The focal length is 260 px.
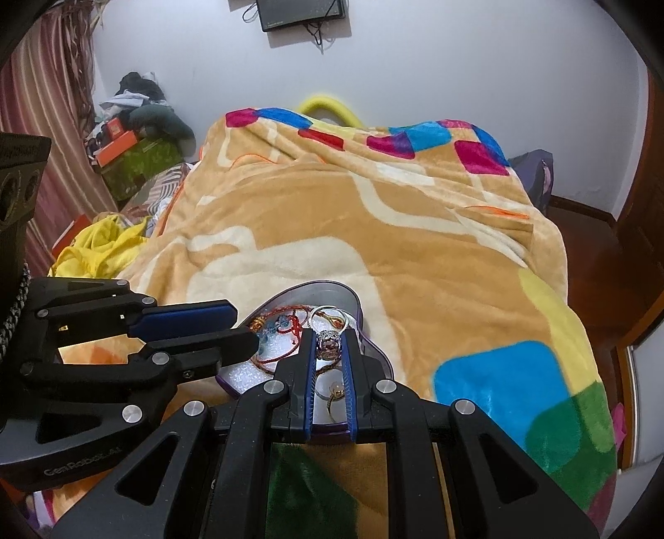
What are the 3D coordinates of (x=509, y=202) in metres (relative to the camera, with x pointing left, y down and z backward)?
(-0.336, -0.131, -0.359)

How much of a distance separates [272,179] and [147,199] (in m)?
0.95

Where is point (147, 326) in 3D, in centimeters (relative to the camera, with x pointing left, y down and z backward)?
(8.3, 2.5, -9.9)

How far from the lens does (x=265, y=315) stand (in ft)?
0.54

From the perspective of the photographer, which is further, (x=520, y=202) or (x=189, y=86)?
(x=189, y=86)

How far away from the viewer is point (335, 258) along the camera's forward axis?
8.71 inches

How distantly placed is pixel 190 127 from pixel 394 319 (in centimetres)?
179.6

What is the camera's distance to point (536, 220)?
300 mm

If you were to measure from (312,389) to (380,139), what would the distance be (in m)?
0.64

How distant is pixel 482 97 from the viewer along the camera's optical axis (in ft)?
2.77

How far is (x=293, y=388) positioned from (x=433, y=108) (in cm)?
136.9

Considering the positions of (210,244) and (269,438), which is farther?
(210,244)

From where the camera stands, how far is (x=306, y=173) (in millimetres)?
286

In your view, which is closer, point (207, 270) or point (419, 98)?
point (207, 270)

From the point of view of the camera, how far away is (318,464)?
4.36 inches

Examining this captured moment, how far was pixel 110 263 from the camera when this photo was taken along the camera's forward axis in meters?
0.41

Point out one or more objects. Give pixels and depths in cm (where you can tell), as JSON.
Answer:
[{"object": "purple stone", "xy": [328, 346], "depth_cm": 14.2}, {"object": "purple heart-shaped tin", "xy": [376, 352]}, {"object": "dark screen", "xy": [300, 12]}, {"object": "orange patterned blanket", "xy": [415, 233], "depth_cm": 22.5}]

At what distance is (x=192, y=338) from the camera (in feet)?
0.32
